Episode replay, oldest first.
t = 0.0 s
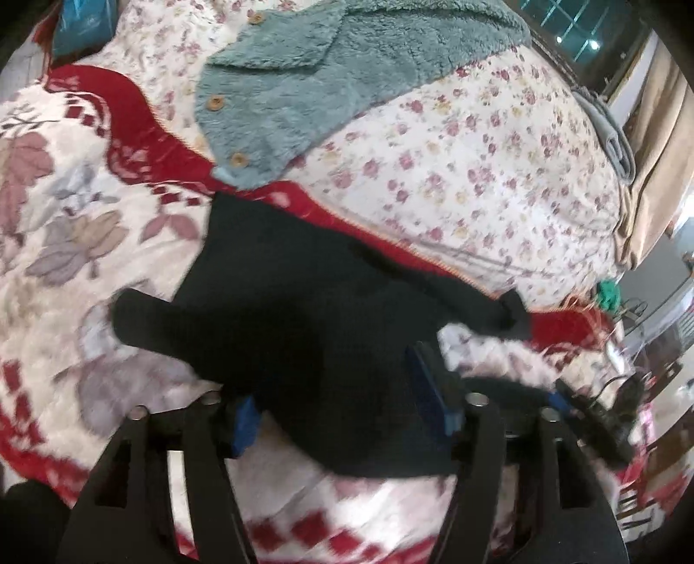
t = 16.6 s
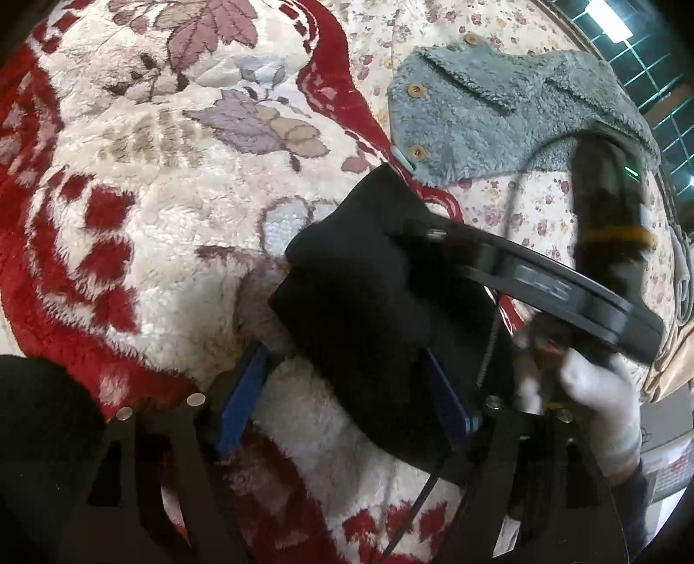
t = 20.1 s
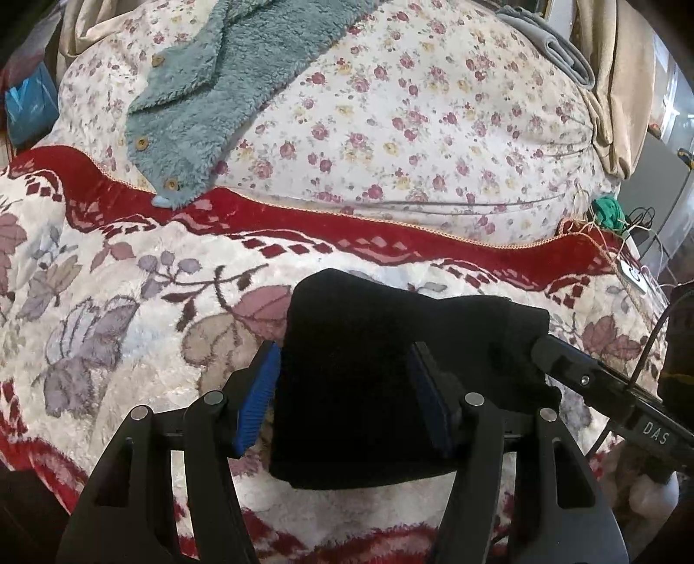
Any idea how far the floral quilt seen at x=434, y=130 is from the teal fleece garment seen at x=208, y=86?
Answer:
409 mm
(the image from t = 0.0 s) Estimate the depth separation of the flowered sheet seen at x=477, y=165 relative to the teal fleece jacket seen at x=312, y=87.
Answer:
97 mm
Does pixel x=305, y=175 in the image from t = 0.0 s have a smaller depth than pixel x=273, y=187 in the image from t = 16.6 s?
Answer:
nope
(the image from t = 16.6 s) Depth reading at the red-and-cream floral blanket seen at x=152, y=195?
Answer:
109 mm
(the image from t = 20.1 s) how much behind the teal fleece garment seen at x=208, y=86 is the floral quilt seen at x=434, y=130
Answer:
92 mm
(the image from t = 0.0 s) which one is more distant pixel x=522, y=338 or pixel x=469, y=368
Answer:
pixel x=522, y=338
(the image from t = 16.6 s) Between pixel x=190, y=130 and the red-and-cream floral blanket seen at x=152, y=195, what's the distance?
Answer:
71 mm
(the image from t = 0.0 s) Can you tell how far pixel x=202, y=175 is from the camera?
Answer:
333 mm
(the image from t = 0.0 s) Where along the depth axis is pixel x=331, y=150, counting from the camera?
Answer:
381 mm
